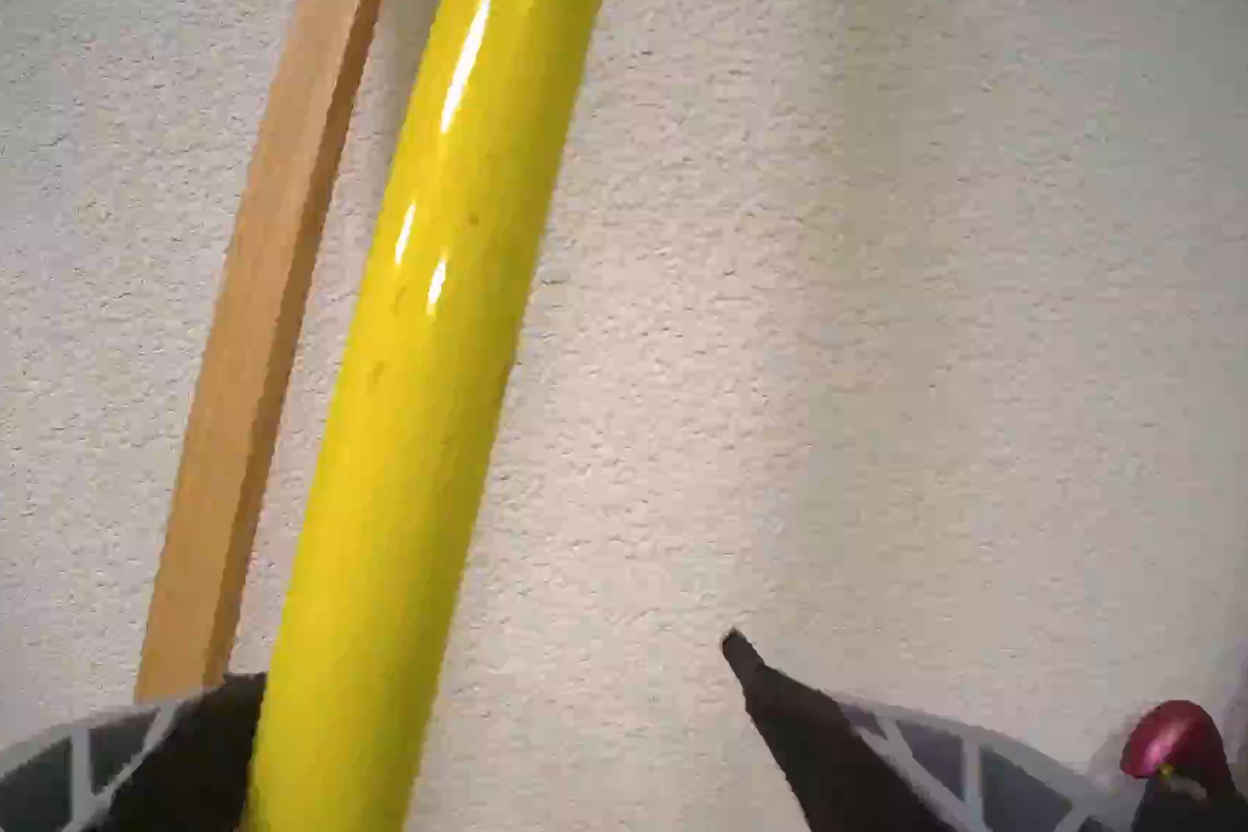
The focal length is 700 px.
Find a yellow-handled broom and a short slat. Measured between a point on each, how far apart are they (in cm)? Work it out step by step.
Yellow-handled broom: at (409, 395), depth ≈ 8.0 cm
Short slat: at (251, 395), depth ≈ 19.1 cm
Offset in the image plane ≈ 6.4 cm
Depth offset = 19.1 - 8.0 = 11.1 cm
Total distance = √(offset in the image plane² + depth offset²) = √(6.4² + 11.1²) = 12.8 cm
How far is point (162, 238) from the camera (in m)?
0.24
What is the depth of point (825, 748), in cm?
8.8
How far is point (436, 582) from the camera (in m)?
0.08
